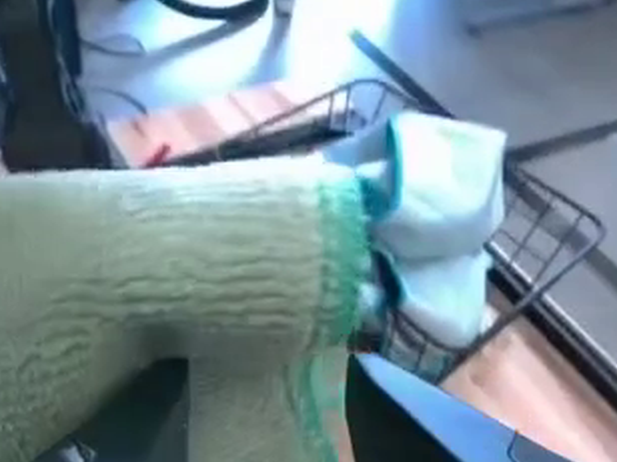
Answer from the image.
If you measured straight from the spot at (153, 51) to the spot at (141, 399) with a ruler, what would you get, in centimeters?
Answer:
270.1
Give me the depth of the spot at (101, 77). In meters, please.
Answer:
2.448
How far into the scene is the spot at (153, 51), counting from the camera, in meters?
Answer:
2.609
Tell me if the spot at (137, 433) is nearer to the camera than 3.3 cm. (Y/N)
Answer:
N
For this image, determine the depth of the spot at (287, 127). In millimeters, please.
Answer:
817
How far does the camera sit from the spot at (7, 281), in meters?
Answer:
0.103
